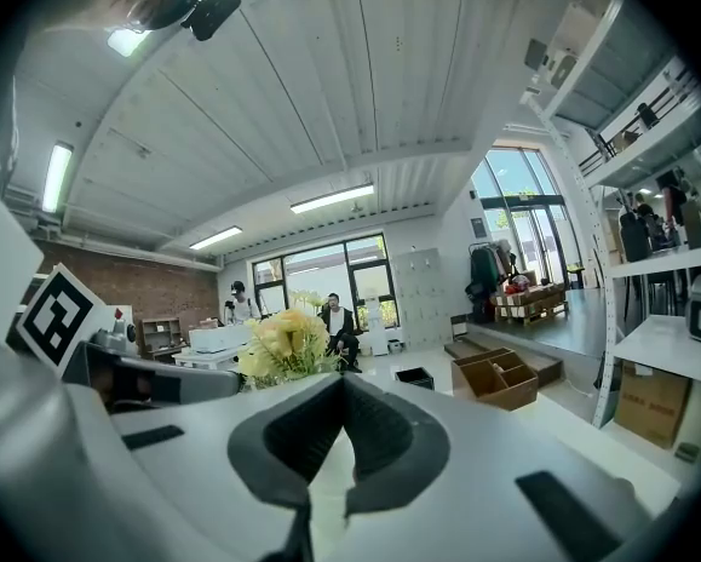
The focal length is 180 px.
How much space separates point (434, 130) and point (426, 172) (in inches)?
33.79

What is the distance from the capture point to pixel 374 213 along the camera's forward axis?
3.766 meters

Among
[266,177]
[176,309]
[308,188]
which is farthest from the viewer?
[176,309]

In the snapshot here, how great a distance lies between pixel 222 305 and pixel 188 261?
1.547 metres

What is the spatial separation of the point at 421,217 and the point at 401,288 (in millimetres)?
1687

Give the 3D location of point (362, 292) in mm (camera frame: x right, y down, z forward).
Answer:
(273, 258, 4088)

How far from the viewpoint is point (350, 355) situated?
8.634ft

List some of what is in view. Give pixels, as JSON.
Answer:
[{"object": "vase", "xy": [311, 363]}, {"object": "flowers", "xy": [280, 338]}]

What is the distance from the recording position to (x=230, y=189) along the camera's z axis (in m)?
2.069

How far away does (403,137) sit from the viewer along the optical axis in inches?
71.03

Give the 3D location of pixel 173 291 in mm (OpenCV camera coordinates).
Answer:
(-3835, 201, 2997)

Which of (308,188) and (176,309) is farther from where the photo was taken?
(176,309)

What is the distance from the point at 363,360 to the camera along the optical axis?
122.53 inches

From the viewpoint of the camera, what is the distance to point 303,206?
2.330 m

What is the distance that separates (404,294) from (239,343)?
2.715m

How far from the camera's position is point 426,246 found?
3.615m

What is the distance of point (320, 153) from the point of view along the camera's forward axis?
1.894m

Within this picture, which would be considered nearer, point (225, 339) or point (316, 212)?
point (225, 339)
